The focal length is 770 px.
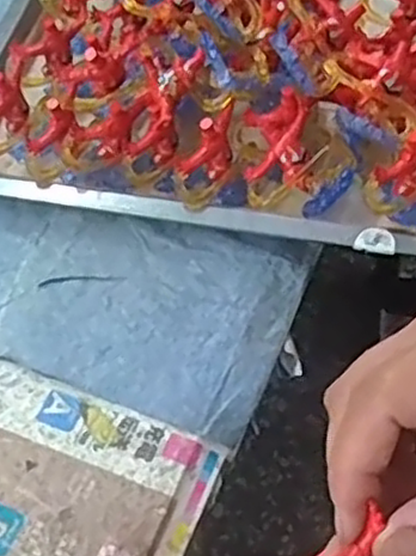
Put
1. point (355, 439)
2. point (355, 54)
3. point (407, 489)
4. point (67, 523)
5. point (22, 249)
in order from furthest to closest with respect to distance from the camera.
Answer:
1. point (22, 249)
2. point (355, 54)
3. point (67, 523)
4. point (407, 489)
5. point (355, 439)

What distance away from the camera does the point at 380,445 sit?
23.2cm

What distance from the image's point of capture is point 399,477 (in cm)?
27.5

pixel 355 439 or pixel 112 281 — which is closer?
pixel 355 439

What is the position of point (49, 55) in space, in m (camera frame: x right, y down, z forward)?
(-0.093, -0.131, 0.454)

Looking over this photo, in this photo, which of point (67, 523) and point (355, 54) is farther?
point (355, 54)

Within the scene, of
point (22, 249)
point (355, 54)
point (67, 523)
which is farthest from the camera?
point (22, 249)

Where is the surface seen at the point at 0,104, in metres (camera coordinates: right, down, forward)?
(-0.115, -0.096, 0.429)

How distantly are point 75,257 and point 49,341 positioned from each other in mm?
51

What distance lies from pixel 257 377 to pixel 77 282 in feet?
0.36

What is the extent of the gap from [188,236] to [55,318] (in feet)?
0.27

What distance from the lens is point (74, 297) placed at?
406 millimetres

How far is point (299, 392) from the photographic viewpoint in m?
1.12

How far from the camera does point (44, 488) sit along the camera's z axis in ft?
1.18

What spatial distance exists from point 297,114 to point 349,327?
78.0 centimetres

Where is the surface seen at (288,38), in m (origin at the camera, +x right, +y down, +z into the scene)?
(0.042, -0.125, 0.397)

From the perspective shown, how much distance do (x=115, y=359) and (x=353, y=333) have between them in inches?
31.74

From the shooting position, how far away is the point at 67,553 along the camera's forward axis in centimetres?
34.3

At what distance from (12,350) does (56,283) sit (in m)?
0.04

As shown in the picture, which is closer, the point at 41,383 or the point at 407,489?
the point at 407,489

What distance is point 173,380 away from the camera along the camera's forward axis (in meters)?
0.38

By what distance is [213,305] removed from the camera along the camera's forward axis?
0.39 meters

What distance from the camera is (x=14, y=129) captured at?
1.446 ft
